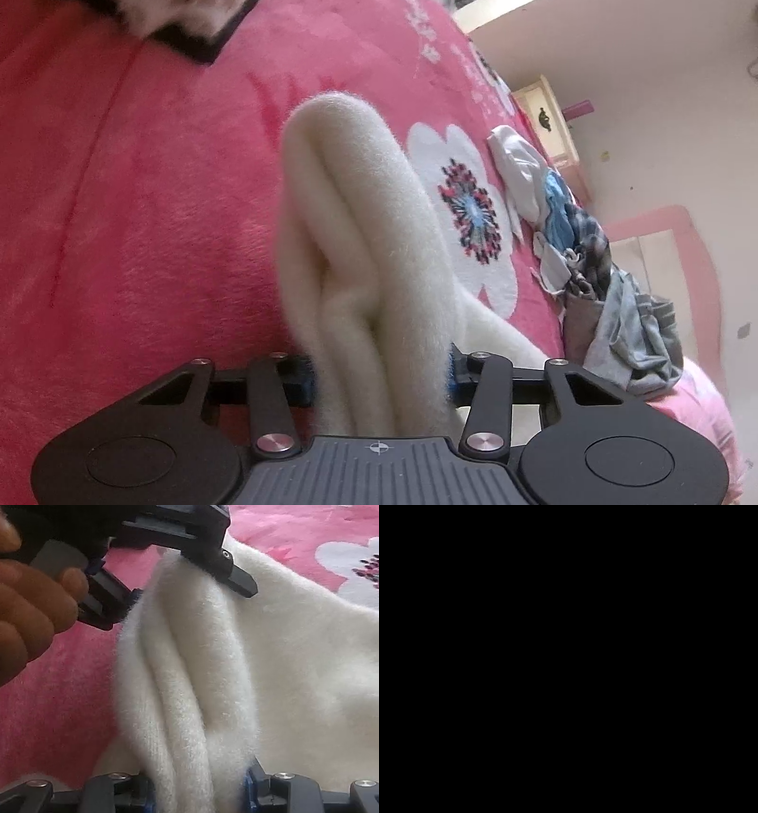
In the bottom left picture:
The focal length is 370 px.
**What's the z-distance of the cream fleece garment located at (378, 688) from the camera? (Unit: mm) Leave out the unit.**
216

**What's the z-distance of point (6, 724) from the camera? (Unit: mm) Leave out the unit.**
237

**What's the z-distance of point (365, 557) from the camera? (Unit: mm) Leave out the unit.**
412

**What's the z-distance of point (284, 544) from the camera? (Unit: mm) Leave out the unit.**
427

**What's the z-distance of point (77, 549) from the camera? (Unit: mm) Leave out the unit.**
179

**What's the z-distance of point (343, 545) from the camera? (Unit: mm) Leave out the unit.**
434

